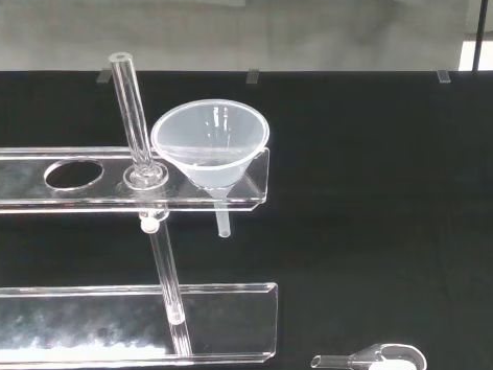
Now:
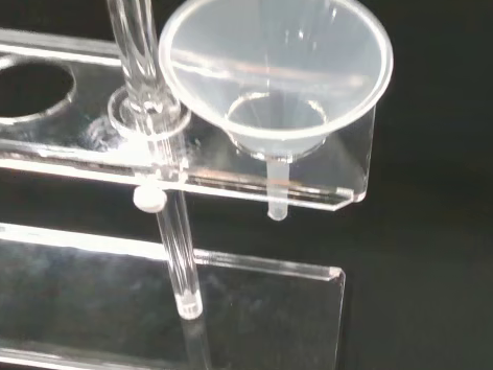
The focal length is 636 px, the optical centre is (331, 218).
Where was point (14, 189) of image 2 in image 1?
[45, 266]
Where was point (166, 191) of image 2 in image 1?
[157, 225]
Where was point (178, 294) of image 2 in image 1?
[168, 304]
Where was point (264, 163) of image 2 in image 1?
[212, 191]
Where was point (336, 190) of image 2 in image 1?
[251, 198]
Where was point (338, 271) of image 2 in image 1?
[273, 284]
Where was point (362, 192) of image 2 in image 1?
[264, 197]
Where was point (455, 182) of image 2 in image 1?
[349, 223]
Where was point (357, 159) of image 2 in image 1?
[260, 186]
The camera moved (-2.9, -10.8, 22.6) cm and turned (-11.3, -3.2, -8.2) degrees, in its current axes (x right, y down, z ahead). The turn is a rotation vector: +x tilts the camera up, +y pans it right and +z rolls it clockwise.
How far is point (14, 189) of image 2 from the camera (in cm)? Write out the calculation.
Match in image 1: (45, 266)
Lens distortion: small
With the camera's turn undone = (45, 266) rotated by (11.3, 3.2, 8.2) degrees = (89, 102)
Parallax in y = 102 - 189 = -87 px
Pixels from centre = 102 - 218 = -116 px
Depth = (focal length × move down - pixels from centre × move ahead) / parallax = (636 × (-10.8) - (-116) × 22.6) / (-87) = (-6868.8 - (-2621.6)) / (-87) = -4247.2 / (-87) = 48.8 cm
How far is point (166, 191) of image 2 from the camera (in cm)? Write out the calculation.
Match in image 1: (157, 225)
Lens distortion: small
With the camera's turn undone = (157, 225) rotated by (11.3, 3.2, 8.2) degrees = (201, 77)
Parallax in y = 77 - 191 = -114 px
Pixels from centre = 77 - 218 = -141 px
Depth = (focal length × move down - pixels from centre × move ahead) / parallax = (636 × (-10.8) - (-141) × 22.6) / (-114) = (-6868.8 - (-3186.6)) / (-114) = -3682.2 / (-114) = 32.3 cm
